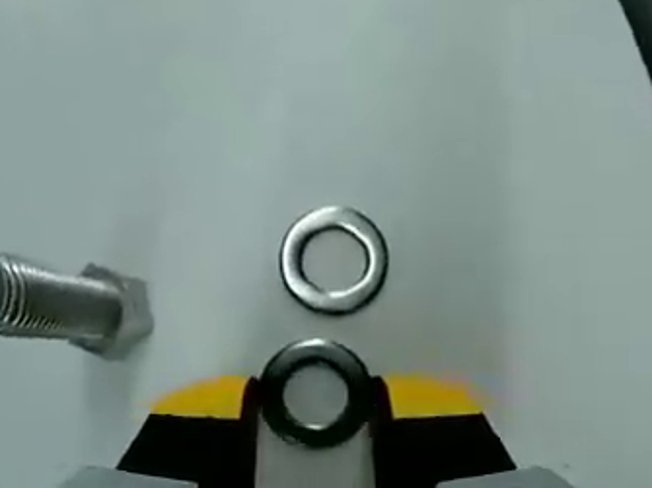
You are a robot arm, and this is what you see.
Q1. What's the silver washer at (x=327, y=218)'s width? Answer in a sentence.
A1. Width-wise, the silver washer at (x=327, y=218) comes in at 3.5 cm.

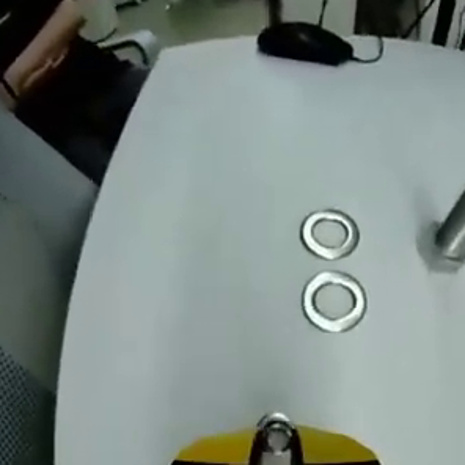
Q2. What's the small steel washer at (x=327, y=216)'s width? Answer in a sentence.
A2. Width-wise, the small steel washer at (x=327, y=216) comes in at 3.6 cm.

